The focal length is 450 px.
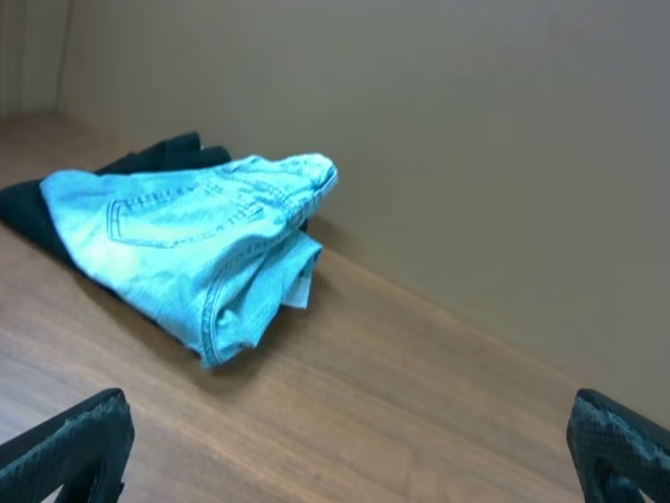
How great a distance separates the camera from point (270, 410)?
392mm

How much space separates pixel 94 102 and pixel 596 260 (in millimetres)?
739

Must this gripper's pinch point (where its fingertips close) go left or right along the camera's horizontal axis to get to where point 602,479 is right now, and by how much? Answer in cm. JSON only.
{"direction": "right", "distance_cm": 4.7}

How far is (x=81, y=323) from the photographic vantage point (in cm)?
38.7

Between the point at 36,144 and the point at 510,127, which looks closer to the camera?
the point at 510,127

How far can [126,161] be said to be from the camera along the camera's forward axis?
554mm

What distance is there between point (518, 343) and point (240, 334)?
1.459 feet

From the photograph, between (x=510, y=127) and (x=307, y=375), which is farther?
(x=510, y=127)

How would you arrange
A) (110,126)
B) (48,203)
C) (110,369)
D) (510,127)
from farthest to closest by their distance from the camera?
(110,126), (510,127), (48,203), (110,369)

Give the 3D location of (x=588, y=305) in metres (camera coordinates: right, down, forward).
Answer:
(0.346, 0.073, 0.600)

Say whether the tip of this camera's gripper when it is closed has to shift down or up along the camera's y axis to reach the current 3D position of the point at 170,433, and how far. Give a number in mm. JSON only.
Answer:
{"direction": "down", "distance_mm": 101}

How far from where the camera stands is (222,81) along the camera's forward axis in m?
0.610

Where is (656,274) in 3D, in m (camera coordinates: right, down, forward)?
(0.412, 0.029, 0.558)

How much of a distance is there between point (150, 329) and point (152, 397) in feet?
0.246

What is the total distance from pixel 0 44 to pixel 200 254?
1.470 feet

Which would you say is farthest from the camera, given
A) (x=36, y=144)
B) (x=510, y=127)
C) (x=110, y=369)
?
(x=36, y=144)

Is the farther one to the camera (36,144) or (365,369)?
(36,144)

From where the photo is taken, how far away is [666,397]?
62.7 centimetres

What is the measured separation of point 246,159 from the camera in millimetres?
588

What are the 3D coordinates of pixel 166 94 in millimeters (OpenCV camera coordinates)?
(-234, -219, 639)

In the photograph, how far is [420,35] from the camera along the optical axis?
521 mm

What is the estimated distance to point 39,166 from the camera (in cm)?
55.1

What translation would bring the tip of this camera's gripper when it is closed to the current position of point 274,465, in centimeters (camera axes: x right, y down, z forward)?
(-4.9, 13.1, 25.4)

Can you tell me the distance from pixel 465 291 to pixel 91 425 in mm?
604

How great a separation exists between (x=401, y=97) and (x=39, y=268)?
42.7 cm

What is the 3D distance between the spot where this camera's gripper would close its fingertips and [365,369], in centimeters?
40.0

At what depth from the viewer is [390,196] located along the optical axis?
612mm
